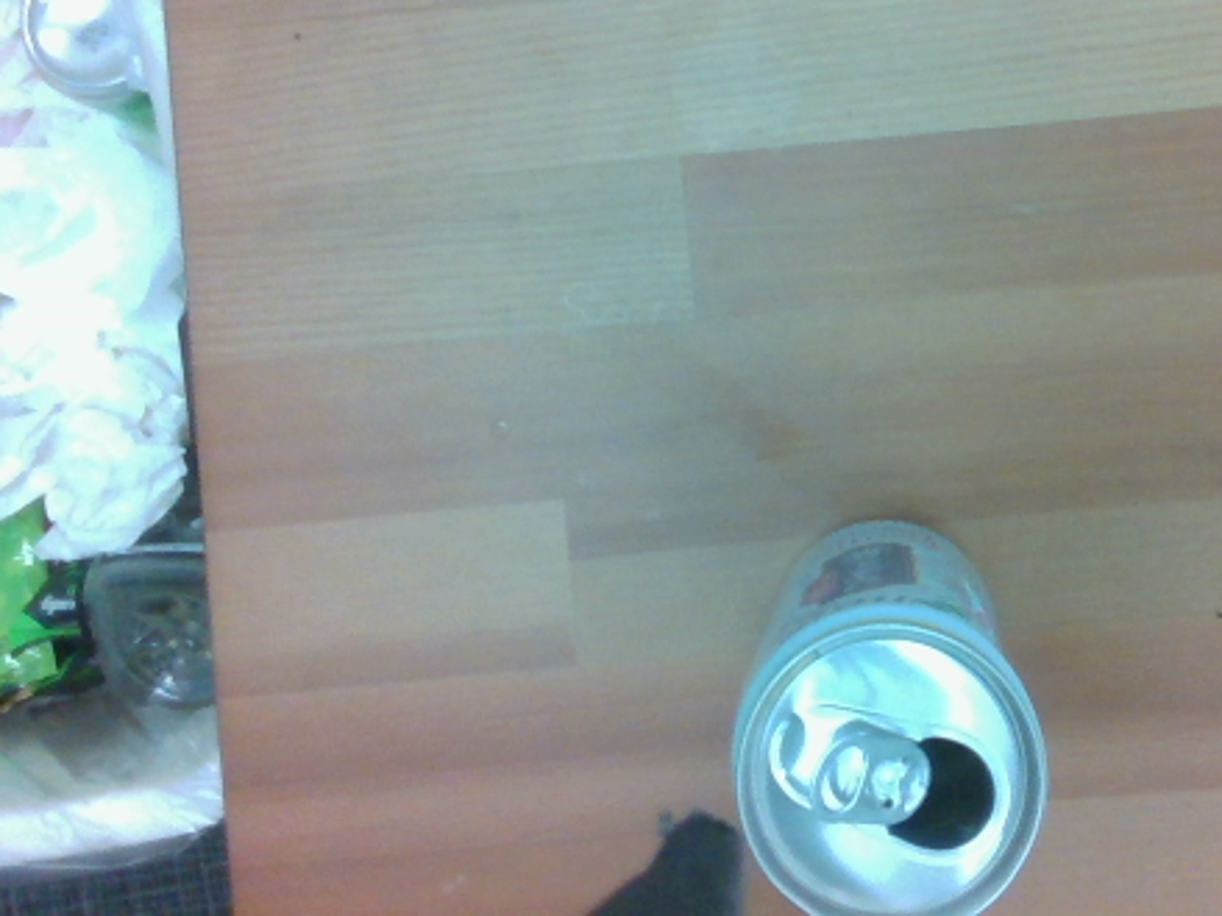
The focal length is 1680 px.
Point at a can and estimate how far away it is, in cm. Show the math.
Location: (892, 755)
Edge pixels: (739, 718), (1034, 718)
Span in pixels = 1034 - 739 = 295 px
Physical span ≈ 5.2 cm
Depth = focal length · physical span / span in pixels = 1680 · 5.2 / 295 = 29.6 cm
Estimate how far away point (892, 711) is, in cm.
29.4
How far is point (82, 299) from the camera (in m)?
0.626
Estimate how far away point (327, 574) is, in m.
0.443
